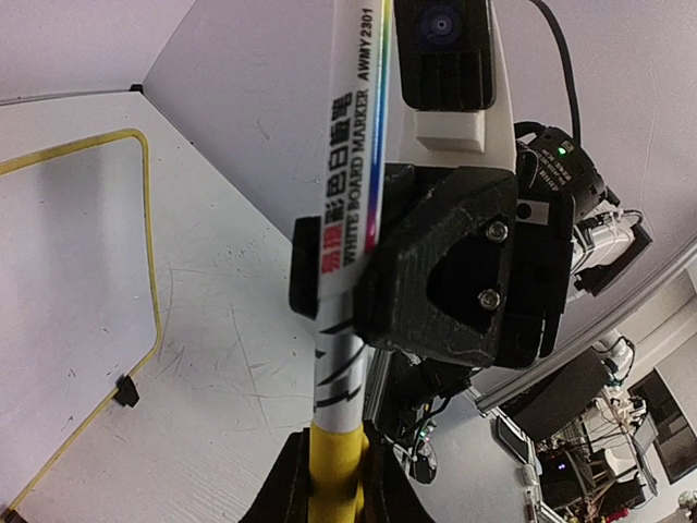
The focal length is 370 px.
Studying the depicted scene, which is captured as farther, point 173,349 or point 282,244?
point 282,244

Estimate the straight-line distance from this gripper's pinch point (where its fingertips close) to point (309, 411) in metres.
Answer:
0.393

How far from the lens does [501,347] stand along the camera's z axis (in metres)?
0.117

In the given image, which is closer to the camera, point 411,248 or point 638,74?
point 411,248

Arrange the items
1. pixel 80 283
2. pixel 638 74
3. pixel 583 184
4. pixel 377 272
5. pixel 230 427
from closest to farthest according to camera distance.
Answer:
pixel 377 272, pixel 583 184, pixel 80 283, pixel 230 427, pixel 638 74

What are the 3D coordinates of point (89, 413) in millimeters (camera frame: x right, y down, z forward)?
(-202, 128, 235)

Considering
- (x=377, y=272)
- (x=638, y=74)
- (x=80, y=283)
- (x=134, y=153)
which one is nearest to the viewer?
(x=377, y=272)

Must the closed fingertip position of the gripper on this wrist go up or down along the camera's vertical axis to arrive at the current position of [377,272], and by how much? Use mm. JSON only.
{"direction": "up", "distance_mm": 49}

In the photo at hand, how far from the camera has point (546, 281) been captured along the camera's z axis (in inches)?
4.78

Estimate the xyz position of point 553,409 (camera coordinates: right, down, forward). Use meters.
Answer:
(0.791, 0.568, 1.131)

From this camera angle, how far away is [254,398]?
408mm

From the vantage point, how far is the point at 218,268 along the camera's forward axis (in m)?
0.512

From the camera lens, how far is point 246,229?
62.5 centimetres

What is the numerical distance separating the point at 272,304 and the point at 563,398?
46.69 inches

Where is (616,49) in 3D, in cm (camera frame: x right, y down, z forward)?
(50.0, -36.9, 46.5)

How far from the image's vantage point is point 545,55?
500 millimetres

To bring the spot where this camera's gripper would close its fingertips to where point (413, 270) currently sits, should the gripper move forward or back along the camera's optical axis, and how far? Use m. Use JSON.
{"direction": "back", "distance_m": 0.028}

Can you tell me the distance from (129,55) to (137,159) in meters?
0.527

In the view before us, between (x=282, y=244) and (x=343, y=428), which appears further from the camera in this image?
(x=282, y=244)

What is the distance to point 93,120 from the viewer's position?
49.6cm

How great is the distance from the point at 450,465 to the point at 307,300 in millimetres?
640

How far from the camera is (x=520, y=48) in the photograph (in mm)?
507

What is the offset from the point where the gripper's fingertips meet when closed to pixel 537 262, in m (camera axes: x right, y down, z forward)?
(0.072, -0.049, 0.029)

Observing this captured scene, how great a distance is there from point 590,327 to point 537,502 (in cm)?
42.1

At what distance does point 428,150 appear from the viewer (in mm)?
136

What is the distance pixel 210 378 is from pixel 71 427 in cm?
18.1

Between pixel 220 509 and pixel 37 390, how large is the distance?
0.667 ft
